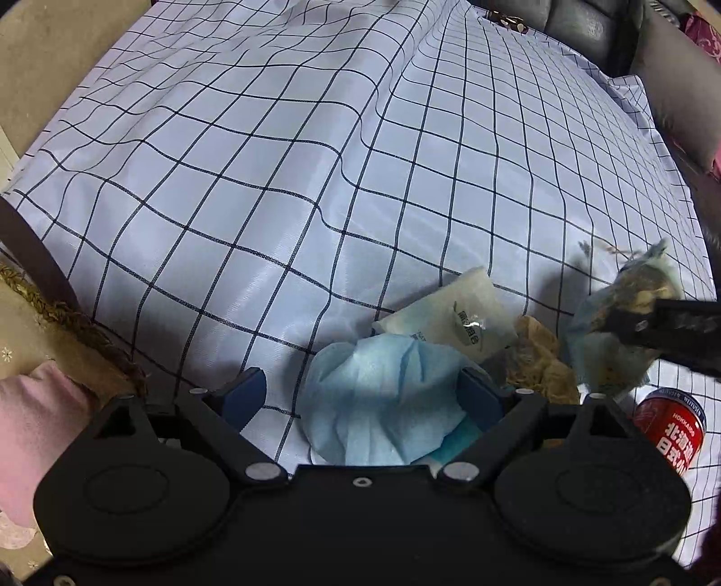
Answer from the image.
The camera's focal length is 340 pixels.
1. Along the viewing direction, how far away is pixel (x=568, y=75), in centimeters?
around 41.0 cm
2. Out of pixel (x=426, y=450) and pixel (x=487, y=396), which is closer in?
pixel (x=487, y=396)
3. What's the distance to pixel (x=384, y=113) from the camera position, in centimeters?
around 25.5 cm
4. What depth would a depth sensor at the camera report for pixel (x=347, y=437), in centimeters?
around 14.9 cm
5. Looking at this photo, what's the depth of pixel (x=408, y=143), in centimeters?
around 24.8 cm
